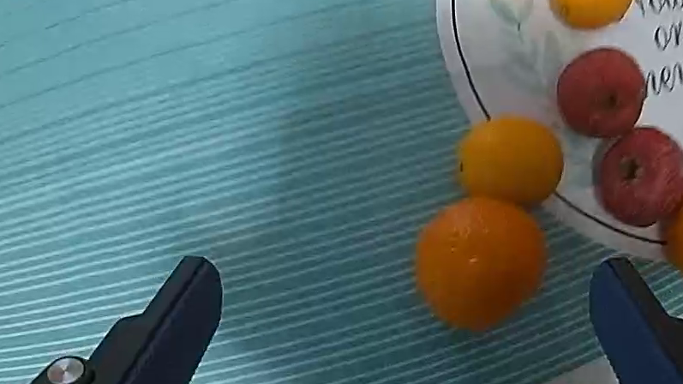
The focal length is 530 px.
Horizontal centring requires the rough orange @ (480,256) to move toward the left.
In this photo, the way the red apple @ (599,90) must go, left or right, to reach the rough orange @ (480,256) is left.
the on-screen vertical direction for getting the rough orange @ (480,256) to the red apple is up
